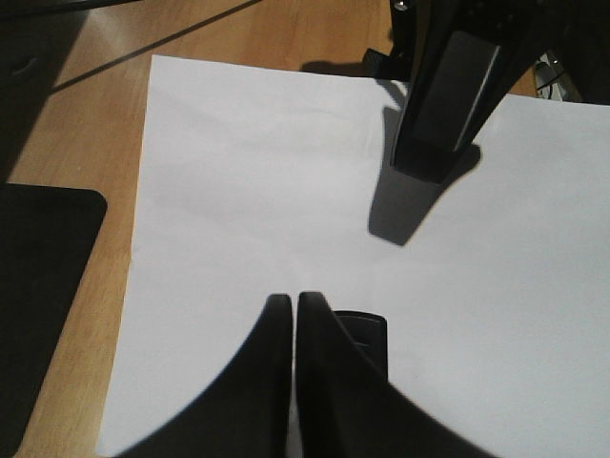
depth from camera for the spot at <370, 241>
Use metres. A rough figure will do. 0.28 m
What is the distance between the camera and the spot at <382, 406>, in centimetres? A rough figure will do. 7 cm
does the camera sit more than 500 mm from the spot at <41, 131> no
